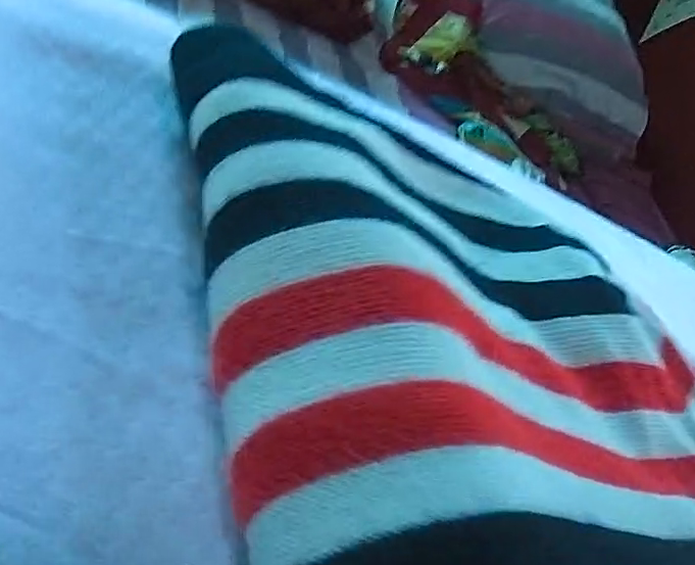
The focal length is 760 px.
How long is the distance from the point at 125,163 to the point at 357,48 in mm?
1006

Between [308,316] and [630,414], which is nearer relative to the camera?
[308,316]

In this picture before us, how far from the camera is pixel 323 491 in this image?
6.00 inches

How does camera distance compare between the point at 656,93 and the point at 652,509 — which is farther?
the point at 656,93

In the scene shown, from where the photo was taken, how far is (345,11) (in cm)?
111.7

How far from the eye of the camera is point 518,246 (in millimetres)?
284

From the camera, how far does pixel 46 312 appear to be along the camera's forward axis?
0.589ft

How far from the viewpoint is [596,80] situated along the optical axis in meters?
1.292

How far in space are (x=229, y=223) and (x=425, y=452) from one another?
0.082 meters

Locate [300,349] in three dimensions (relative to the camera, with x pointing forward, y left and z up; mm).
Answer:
(174, 11, -15)

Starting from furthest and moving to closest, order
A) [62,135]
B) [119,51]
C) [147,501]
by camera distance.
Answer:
[119,51]
[62,135]
[147,501]

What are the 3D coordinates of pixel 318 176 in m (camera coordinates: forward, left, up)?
(0.210, 0.008, 0.030)

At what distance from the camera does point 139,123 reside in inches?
9.88

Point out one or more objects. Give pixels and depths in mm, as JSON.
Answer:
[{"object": "folded knit garment", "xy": [431, 388], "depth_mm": 171}]

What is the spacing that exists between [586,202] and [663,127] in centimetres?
41.9

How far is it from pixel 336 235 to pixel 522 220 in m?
0.128

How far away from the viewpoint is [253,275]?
0.188 metres

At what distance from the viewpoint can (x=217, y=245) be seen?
20.0 centimetres
